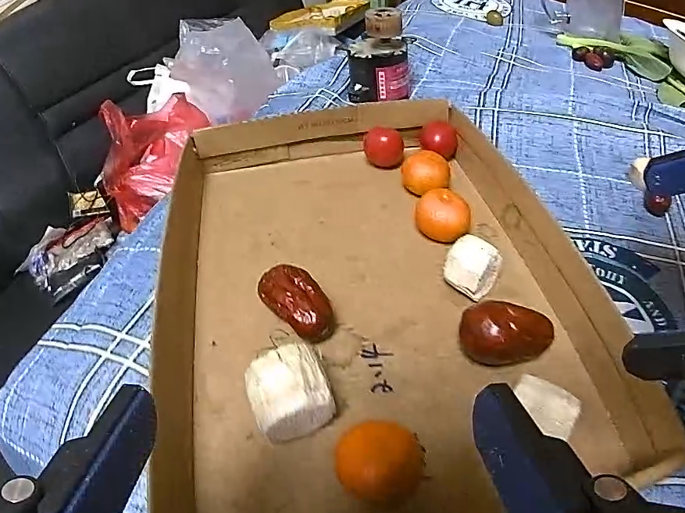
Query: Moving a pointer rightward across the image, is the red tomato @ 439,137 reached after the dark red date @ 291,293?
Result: yes
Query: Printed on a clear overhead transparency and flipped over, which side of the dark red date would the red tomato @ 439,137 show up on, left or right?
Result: left
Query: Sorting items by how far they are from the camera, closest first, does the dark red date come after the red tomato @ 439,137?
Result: no
